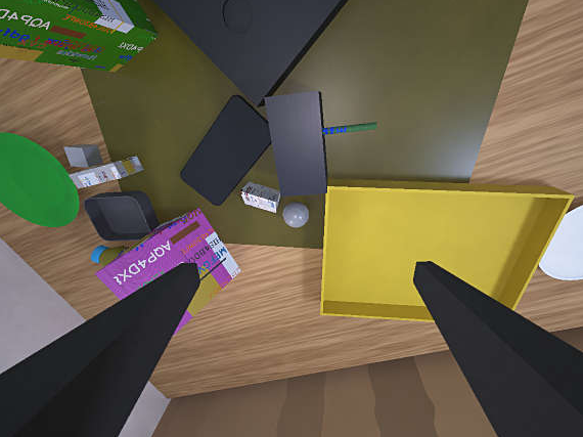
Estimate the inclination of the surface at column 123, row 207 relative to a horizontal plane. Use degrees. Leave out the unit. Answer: 0
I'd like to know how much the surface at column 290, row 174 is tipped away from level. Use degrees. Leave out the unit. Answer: 0
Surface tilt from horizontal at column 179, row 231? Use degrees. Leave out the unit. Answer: 60
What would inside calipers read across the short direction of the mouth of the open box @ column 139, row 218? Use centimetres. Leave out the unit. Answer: 7
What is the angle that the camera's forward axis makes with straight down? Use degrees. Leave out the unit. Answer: 26
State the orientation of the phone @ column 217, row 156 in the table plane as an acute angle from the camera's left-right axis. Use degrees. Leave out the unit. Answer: 49
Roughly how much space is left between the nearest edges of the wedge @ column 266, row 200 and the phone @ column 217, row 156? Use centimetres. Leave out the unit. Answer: 1
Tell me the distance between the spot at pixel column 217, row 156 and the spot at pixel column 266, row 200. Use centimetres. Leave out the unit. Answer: 10
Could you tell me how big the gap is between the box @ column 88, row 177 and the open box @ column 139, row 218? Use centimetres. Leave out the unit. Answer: 2
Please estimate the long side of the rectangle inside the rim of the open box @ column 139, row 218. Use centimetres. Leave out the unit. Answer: 9
